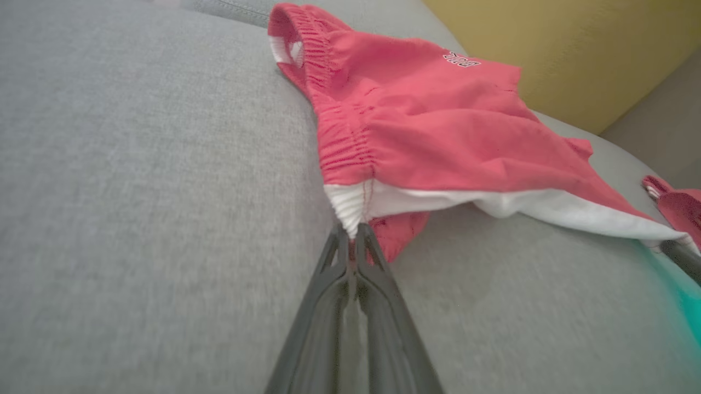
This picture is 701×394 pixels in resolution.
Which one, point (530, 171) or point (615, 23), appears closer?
point (530, 171)

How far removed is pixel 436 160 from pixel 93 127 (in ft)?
0.508

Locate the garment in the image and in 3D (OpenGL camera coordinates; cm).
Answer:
(437, 132), at (4.2, 3.7, -12.9)

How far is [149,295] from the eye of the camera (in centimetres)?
8.6

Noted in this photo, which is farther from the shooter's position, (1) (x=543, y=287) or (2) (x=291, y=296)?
(1) (x=543, y=287)

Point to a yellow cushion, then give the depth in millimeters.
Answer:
(553, 50), 466 millimeters

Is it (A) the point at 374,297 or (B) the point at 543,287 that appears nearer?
(A) the point at 374,297

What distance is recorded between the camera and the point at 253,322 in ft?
0.300

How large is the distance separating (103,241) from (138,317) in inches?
1.22

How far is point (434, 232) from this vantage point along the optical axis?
0.141 m

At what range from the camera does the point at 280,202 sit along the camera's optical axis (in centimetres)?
12.2

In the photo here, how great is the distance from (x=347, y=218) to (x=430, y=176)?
4.5cm

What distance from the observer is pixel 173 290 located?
0.291 ft

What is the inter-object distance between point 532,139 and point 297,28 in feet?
0.532

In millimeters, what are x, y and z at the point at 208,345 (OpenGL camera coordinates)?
(-45, -43, -83)

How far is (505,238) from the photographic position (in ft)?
0.515

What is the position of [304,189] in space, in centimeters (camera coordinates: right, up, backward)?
(-2.2, 0.9, -13.0)

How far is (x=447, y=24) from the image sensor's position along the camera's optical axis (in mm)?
715

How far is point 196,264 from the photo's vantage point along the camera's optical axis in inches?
3.77
